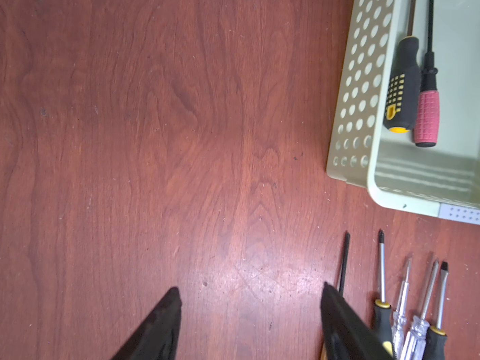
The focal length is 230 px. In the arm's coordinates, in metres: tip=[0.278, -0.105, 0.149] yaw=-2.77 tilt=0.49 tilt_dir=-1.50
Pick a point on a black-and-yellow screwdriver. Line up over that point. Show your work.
Black-and-yellow screwdriver: pixel (401, 112)
Going straight down, the gripper lands at: (228, 217)
Offset right in the picture ~ 0.173 m
Offset up in the picture ~ 0.100 m
Picture right, in the arm's axes = (cos(yaw), sin(yaw)) = (cos(-2.77), sin(-2.77)) = (-0.932, -0.363)
Picture up, in the arm's axes = (-sin(yaw), cos(yaw)) = (0.363, -0.932)
Move = offset right * picture right + offset up * picture up = 0.173 * (-0.932, -0.363) + 0.100 * (0.363, -0.932) = (-0.125, -0.156) m
Target = tip + move = (0.278, -0.105) + (-0.125, -0.156) = (0.153, -0.261) m
Length of the move = sqrt((-0.125)**2 + (-0.156)**2) = 0.200 m
Already lined up (within 0.02 m)? 0.200 >= 0.02, so no
